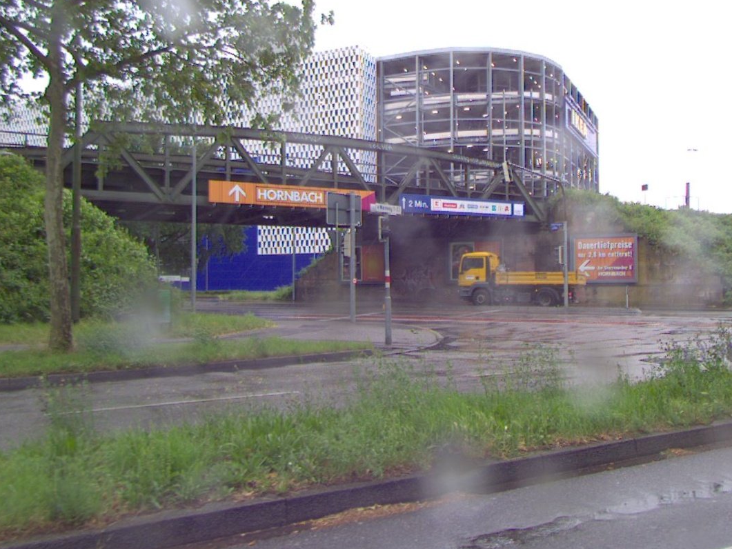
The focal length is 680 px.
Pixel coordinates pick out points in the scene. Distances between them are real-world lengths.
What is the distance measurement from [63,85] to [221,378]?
19.6 ft

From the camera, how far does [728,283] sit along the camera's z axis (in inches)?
1485

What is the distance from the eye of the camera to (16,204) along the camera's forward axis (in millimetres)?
26561

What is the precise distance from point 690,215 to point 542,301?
64.5 feet

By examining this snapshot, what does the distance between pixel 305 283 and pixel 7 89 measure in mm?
36108

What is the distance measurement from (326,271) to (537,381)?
43.3m

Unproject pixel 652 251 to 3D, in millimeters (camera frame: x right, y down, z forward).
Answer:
(16951, -1331, 39317)

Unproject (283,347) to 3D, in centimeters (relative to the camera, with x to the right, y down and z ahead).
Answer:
(-161, 139, 1347)

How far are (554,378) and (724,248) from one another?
4029 cm

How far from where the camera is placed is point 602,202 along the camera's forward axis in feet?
135

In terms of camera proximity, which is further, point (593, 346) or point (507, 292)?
point (507, 292)

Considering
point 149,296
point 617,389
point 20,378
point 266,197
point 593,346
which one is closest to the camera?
point 617,389

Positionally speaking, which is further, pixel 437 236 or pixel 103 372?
pixel 437 236

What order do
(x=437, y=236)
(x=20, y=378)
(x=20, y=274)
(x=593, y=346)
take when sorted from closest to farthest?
(x=20, y=378) → (x=593, y=346) → (x=20, y=274) → (x=437, y=236)

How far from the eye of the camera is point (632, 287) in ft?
130

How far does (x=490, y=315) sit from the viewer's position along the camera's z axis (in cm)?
3747

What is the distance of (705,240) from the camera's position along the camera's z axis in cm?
3889

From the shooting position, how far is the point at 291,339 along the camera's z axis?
1381 centimetres

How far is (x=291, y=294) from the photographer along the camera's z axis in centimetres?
5085

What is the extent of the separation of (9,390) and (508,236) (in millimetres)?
36198

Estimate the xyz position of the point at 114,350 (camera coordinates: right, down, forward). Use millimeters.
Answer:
(-4352, 1257, 12051)

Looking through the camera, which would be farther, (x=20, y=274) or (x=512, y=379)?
(x=20, y=274)

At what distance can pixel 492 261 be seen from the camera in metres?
37.6
